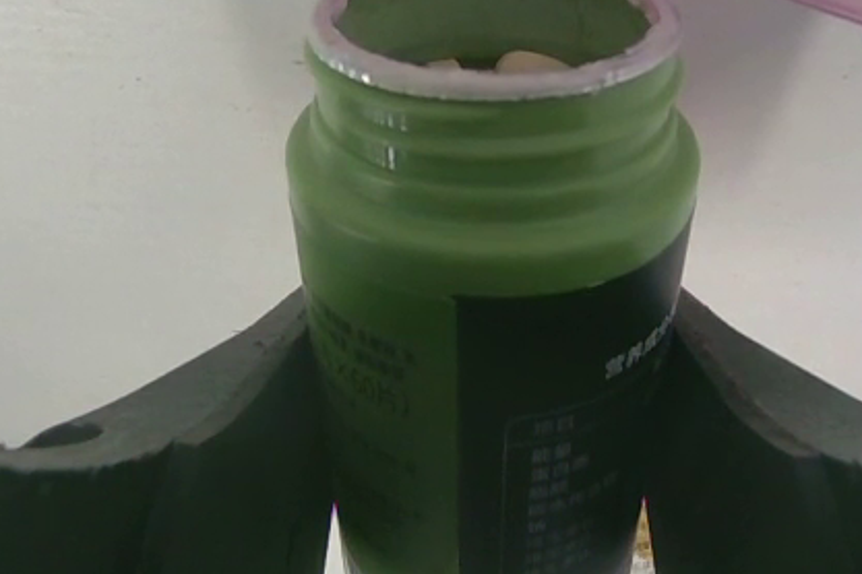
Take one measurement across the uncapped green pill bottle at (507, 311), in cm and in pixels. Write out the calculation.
True size ≈ 4.5 cm
Opposite edges: (309, 311), (674, 311)
Apparent size = 674 - 309 = 365 px
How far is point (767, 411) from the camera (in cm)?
7.8
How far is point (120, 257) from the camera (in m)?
0.20
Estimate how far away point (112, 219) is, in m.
0.18
